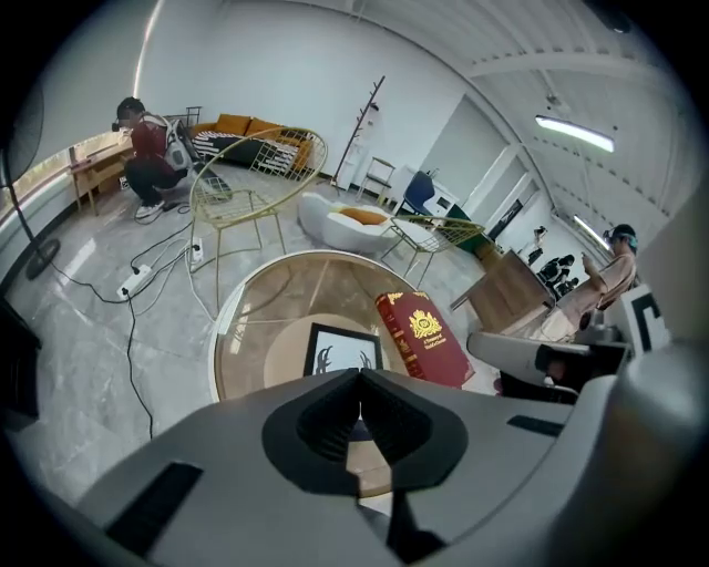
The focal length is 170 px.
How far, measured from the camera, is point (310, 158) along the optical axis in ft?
7.17

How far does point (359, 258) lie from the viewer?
54.2 centimetres

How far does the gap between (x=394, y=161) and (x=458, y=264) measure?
6.331ft

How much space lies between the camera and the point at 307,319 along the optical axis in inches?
23.10

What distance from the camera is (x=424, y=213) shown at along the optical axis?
1840mm

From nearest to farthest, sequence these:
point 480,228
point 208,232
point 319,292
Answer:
point 319,292 < point 480,228 < point 208,232

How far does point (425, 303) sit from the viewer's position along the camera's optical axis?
44.7cm

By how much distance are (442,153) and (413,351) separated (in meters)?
3.35

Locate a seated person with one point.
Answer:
[137,154]

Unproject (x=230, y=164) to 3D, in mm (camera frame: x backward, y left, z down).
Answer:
(-1671, 1751, -1665)

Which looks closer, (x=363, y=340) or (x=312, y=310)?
(x=363, y=340)

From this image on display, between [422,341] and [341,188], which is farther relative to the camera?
[341,188]

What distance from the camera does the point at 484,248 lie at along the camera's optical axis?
3.13m

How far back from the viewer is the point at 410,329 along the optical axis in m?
0.36

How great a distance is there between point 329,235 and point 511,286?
134.5 cm

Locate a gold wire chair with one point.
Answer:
[260,183]

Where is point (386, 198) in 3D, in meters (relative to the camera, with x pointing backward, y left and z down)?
(-2.826, -0.512, -1.573)

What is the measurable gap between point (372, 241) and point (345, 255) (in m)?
0.63

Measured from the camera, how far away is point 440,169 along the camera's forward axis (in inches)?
96.99
